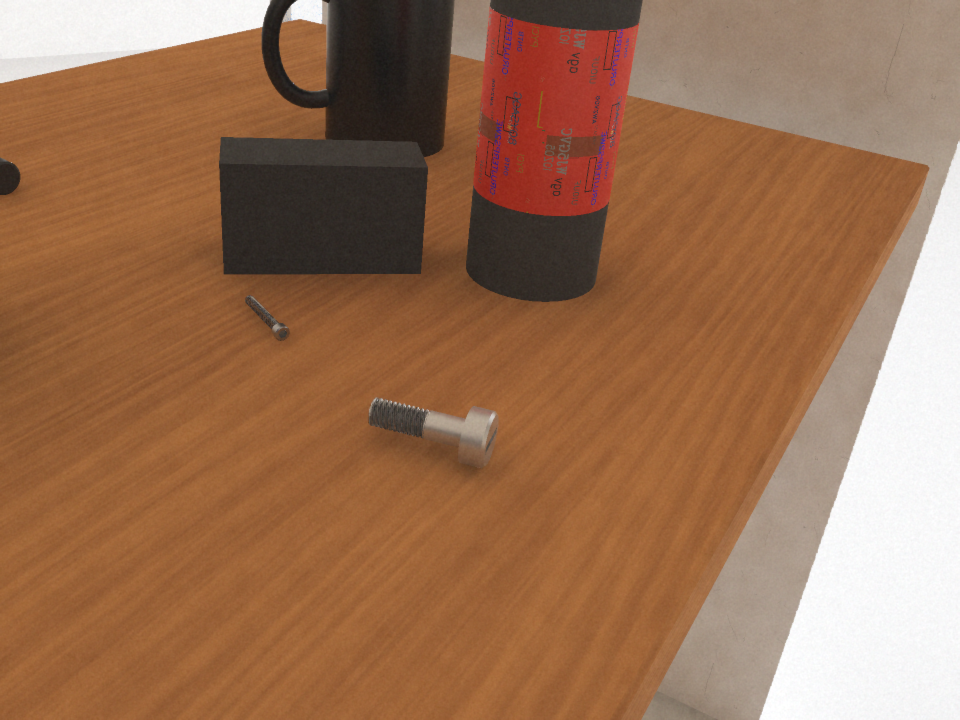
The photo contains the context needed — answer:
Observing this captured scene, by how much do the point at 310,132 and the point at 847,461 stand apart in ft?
1.68

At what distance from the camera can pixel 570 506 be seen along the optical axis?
0.31 metres

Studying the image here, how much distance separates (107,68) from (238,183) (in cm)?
33.4

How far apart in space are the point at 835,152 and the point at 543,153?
0.34m

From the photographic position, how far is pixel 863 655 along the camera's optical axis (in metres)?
1.10

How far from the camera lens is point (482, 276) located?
436 mm

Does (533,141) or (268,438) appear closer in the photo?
(268,438)

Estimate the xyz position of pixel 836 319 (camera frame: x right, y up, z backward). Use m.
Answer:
(0.159, 0.018, -0.443)

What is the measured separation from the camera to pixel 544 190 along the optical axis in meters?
0.41

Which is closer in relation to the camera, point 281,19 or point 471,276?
point 471,276

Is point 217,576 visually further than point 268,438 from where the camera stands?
No

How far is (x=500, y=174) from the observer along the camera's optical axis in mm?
409

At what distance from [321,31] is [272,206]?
0.46 m

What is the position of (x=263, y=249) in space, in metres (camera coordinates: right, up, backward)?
(-0.092, 0.047, -0.423)

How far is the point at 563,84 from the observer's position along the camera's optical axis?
1.257 feet

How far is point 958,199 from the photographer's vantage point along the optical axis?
248.5cm

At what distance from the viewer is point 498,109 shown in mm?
399

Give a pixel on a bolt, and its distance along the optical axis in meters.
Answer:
(441, 428), 0.319 meters
